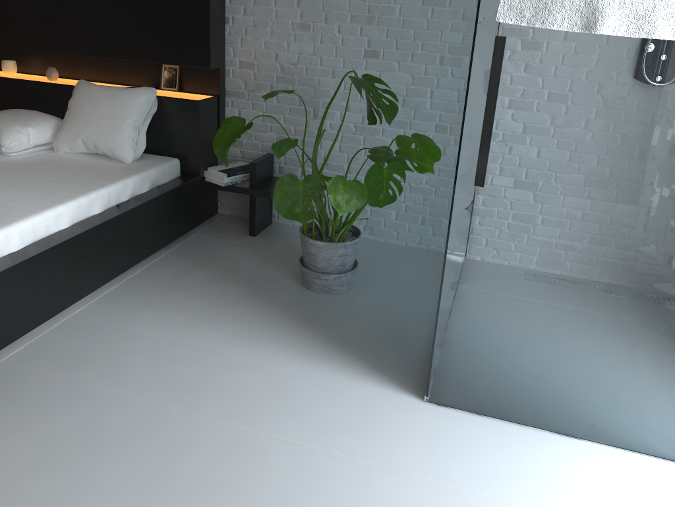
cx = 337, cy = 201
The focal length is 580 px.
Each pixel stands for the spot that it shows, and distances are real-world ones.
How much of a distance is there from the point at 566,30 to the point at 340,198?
3.17ft

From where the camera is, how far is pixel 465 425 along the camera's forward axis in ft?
6.50

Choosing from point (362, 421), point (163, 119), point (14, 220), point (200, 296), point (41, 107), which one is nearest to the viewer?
point (362, 421)

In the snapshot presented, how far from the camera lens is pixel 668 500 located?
5.66 feet

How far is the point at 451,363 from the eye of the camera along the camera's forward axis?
201 cm

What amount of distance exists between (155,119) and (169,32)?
0.50 meters

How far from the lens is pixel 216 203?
11.9ft

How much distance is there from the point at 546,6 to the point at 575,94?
0.84 feet

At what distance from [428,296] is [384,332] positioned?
0.43 metres

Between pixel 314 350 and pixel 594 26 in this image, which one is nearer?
pixel 594 26

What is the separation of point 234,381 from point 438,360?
2.43 feet

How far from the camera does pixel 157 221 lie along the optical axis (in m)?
3.04

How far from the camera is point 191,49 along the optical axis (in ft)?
10.8

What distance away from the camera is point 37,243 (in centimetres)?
236

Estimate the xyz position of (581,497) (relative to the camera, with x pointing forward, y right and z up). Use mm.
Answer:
(1715, 718, -871)

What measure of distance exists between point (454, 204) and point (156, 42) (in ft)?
7.41

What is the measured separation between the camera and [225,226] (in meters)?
3.56

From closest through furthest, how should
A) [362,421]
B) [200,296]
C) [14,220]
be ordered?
1. [362,421]
2. [14,220]
3. [200,296]

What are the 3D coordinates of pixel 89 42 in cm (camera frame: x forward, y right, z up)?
(348, -148, 95)

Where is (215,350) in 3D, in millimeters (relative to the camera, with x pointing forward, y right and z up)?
(2311, -485, -590)

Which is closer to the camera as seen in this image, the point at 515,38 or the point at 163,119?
the point at 515,38

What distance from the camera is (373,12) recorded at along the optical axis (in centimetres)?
312

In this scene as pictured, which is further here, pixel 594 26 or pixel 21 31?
pixel 21 31
